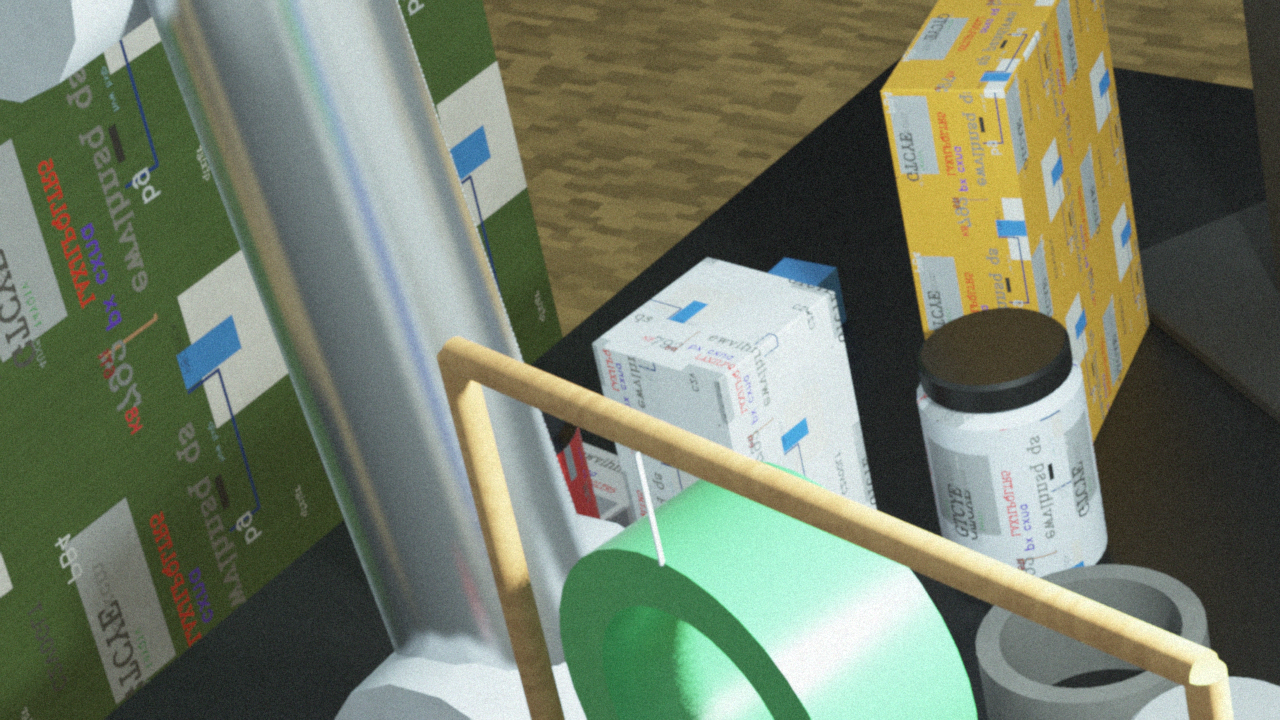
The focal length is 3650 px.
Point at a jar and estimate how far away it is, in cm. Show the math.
Location: (1011, 441)
Endpoints: (927, 456), (1090, 431)
Size in the image = sqrt((1090 - 927)**2 + (456 - 431)**2) = 165 px
Physical size ~ 7.2 cm
Distance from the camera = focal length * physical size / size in the image = 3650 * 7.2 / 165 = 159.3 cm
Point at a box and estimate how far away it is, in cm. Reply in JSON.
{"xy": [1020, 176], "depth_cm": 159.5}
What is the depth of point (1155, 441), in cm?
170.2
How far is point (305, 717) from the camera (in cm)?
164.5
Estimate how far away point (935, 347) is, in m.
1.59
